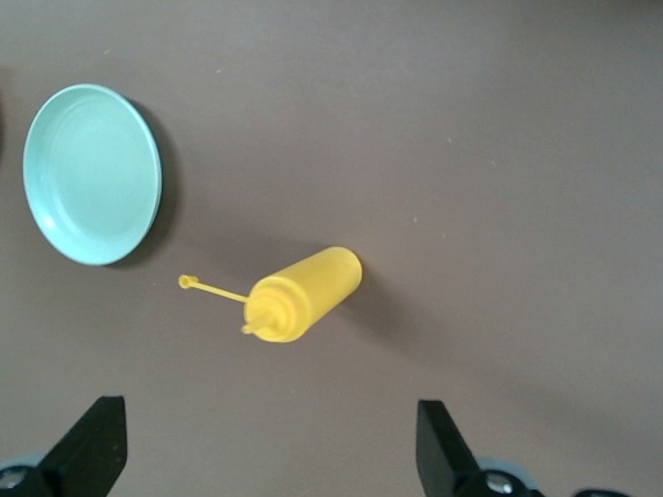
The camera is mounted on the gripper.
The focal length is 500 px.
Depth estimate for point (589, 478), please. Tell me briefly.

Depth: 16.6 inches.

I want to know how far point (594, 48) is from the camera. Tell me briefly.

About 14.8 inches.

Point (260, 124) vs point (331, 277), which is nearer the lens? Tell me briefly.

Looks like point (331, 277).

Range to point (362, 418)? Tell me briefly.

Looks like 19.2 inches.

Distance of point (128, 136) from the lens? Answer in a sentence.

Its depth is about 20.6 inches.

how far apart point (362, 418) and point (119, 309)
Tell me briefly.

About 12.1 inches.

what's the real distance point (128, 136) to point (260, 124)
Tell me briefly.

6.2 inches

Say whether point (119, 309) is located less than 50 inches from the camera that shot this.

Yes

